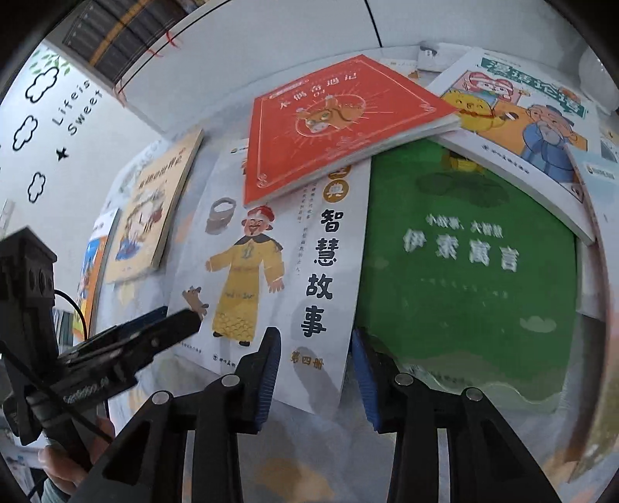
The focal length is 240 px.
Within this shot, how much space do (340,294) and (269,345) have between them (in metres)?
0.052

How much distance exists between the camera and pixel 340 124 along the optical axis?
0.158m

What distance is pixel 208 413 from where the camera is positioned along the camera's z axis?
0.060 meters

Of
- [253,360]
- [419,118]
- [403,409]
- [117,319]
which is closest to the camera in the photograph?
[403,409]

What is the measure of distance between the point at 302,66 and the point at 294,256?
1.026 feet

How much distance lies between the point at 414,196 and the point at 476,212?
0.041m

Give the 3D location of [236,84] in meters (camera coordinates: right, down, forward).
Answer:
(-0.123, -0.307, 0.288)

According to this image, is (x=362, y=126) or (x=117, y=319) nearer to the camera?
(x=362, y=126)

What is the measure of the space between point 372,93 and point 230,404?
0.231 m

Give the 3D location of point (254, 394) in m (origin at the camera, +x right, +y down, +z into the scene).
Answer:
(-0.020, 0.043, 0.074)

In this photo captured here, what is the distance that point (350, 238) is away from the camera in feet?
0.468

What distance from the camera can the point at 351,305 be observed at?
0.434ft

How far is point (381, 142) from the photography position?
0.137 m

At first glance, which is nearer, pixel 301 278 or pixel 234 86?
pixel 301 278

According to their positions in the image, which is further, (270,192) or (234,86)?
(234,86)

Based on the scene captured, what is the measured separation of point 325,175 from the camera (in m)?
0.161

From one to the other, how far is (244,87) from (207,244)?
0.293 metres

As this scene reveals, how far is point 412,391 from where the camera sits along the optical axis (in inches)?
2.77

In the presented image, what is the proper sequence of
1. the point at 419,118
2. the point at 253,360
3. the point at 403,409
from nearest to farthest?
1. the point at 403,409
2. the point at 253,360
3. the point at 419,118

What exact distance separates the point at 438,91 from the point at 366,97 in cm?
6.7

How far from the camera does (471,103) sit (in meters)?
0.124

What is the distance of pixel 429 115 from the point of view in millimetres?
123

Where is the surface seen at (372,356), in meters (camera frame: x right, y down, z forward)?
(0.026, 0.036, 0.095)
